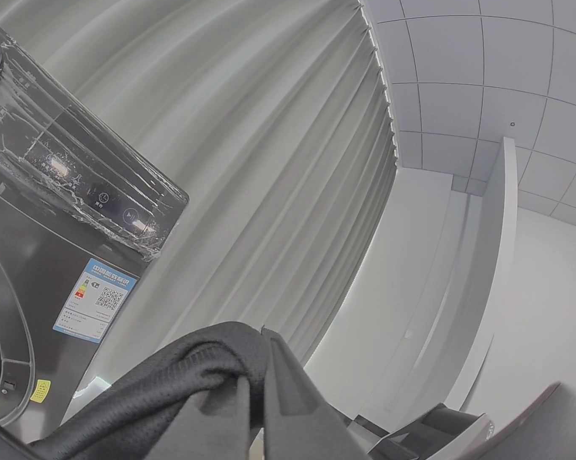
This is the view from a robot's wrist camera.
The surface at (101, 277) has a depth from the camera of 196mm.
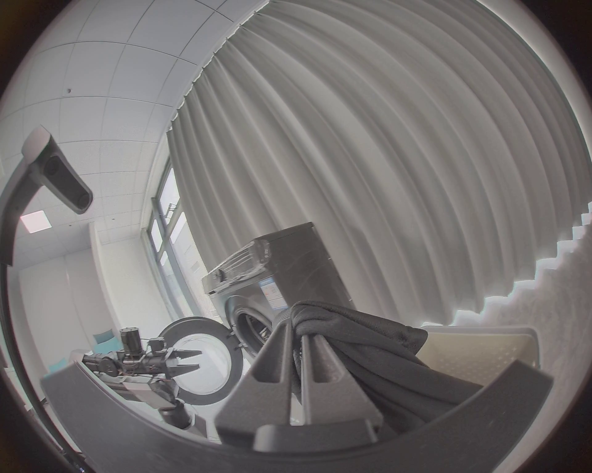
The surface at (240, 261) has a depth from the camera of 543mm.
